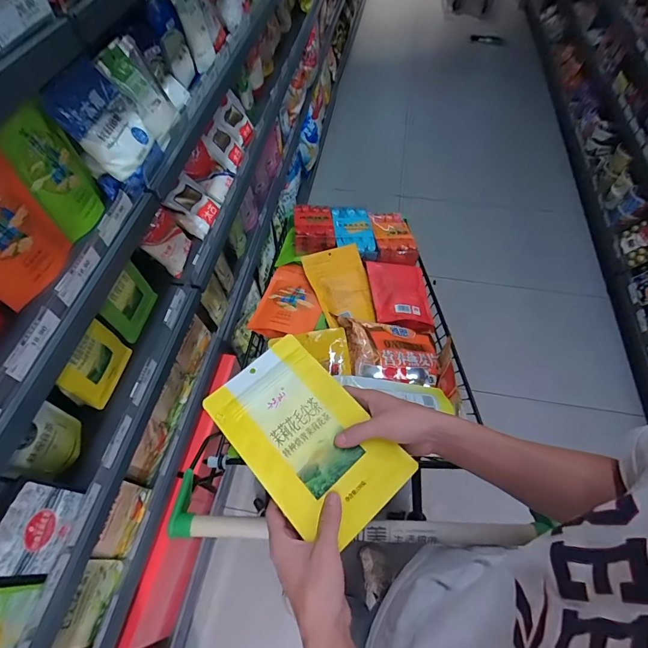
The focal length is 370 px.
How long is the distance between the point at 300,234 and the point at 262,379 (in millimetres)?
524

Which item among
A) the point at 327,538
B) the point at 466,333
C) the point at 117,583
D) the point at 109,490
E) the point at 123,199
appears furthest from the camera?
the point at 466,333

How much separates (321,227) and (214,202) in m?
0.365

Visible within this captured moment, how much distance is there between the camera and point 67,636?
2.318 feet

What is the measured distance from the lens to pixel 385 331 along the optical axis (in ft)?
2.526

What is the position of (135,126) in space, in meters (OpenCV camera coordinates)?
(-0.359, -0.376, 0.711)

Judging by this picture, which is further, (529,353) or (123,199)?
(529,353)

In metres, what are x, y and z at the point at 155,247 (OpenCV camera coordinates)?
(-0.421, -0.192, 0.933)

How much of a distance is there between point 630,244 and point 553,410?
97.4 centimetres

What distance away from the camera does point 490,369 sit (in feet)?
6.963

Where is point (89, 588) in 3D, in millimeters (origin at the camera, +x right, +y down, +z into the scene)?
(-473, 533, 752)

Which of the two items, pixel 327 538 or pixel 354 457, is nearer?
pixel 327 538

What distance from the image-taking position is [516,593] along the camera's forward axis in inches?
12.18

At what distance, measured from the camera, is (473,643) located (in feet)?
1.040

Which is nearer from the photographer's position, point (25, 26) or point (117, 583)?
point (25, 26)

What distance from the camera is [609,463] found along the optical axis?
1.348 feet

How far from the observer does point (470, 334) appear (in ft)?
6.704

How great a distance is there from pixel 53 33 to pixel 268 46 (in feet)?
4.521

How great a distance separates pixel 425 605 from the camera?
1.414ft

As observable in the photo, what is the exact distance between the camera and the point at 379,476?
42.7 cm

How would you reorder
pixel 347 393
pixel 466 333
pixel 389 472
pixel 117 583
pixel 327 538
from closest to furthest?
pixel 327 538, pixel 389 472, pixel 347 393, pixel 117 583, pixel 466 333

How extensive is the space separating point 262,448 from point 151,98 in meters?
0.755

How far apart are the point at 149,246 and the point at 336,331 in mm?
532
